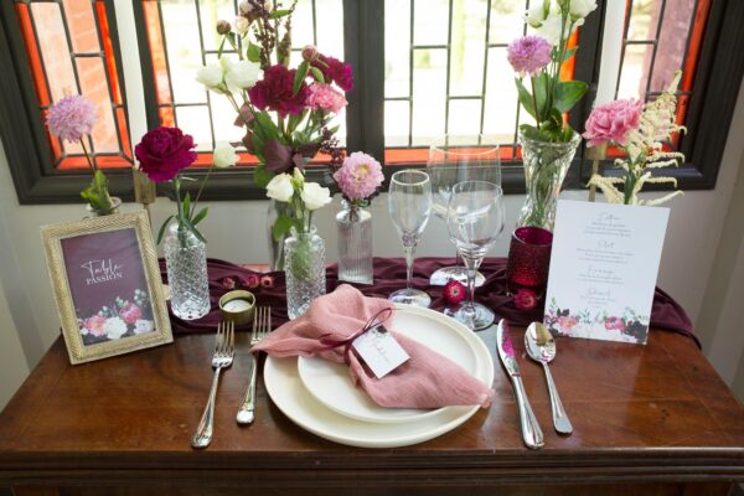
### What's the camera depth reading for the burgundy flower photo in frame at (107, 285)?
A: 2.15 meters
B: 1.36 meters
B

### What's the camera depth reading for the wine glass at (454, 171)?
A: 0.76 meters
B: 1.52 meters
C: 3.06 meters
B

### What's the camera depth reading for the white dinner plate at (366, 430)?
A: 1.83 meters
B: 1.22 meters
B

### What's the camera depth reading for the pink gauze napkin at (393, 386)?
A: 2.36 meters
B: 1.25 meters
B

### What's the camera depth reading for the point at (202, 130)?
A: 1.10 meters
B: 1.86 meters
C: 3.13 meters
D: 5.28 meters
B

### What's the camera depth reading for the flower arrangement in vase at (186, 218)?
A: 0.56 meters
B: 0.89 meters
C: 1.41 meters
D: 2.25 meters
C

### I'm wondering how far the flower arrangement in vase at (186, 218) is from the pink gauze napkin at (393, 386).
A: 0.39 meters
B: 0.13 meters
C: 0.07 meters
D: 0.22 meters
A

